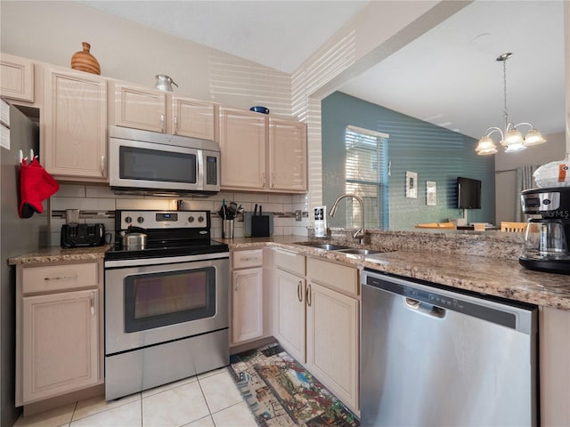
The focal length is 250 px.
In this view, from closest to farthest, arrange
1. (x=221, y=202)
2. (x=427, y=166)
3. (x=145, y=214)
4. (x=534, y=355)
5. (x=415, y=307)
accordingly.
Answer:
(x=534, y=355) → (x=415, y=307) → (x=145, y=214) → (x=221, y=202) → (x=427, y=166)

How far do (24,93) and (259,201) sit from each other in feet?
6.06

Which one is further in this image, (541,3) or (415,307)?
(541,3)

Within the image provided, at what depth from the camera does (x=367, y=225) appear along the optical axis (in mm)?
3586

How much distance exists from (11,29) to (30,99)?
72 cm

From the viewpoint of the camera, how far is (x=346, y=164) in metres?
3.41

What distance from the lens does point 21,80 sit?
1544 mm

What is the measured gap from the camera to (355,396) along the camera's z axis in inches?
50.2

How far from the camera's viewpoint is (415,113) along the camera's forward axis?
168 inches

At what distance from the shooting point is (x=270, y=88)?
2.79 m

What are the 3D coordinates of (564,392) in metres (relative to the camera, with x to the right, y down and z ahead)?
(0.69, 0.45, 0.63)

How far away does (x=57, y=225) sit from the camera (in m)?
1.85

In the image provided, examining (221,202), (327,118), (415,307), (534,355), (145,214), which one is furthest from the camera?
(327,118)

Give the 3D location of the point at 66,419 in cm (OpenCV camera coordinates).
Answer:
(-118, 111, 137)

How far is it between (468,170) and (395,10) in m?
5.50

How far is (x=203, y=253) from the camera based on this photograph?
175 centimetres

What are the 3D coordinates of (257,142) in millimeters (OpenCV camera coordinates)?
(-255, -666, 2387)

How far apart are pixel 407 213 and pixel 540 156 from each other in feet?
13.9

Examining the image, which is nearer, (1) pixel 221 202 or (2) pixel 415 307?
(2) pixel 415 307

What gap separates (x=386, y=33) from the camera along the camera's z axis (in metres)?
1.70

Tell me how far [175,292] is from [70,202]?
1.10 meters

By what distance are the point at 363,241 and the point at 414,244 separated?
0.37 meters

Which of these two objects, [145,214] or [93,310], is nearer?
[93,310]
